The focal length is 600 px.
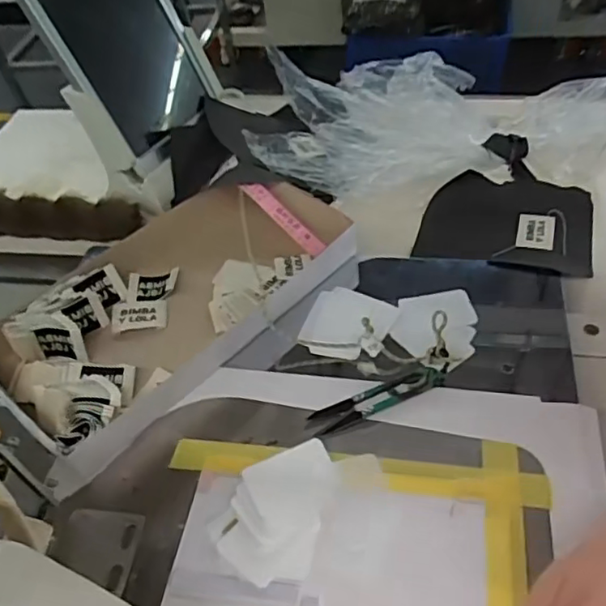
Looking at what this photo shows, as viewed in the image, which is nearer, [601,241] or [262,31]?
[601,241]

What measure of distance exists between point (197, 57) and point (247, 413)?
404 mm

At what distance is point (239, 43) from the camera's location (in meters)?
2.52

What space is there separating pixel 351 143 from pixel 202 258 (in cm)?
18.3

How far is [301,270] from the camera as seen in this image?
1.764 feet

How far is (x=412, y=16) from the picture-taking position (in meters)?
2.23

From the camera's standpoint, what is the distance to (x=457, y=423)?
1.418 feet

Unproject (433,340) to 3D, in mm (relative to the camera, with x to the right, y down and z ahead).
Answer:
(104, 30, 473)

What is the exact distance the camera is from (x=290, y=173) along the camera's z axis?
606 millimetres

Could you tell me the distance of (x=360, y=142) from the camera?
0.60m

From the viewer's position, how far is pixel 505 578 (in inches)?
13.84

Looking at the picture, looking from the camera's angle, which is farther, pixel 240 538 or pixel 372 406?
pixel 372 406

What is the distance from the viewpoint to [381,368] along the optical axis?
19.40 inches

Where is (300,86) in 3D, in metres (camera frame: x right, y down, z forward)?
(-0.001, -0.229, 0.654)

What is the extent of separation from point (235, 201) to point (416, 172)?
0.18m

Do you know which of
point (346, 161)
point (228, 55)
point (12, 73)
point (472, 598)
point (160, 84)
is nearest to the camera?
point (472, 598)

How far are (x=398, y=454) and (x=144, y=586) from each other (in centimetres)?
18.9

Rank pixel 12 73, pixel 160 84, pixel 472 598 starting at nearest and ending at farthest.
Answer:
pixel 472 598 < pixel 160 84 < pixel 12 73

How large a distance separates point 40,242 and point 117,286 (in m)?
0.16

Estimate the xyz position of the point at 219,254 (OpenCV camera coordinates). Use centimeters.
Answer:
(-7.9, -4.5, 58.3)

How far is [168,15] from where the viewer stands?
624mm

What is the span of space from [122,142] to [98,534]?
0.39 metres

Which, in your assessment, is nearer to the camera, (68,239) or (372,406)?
(372,406)
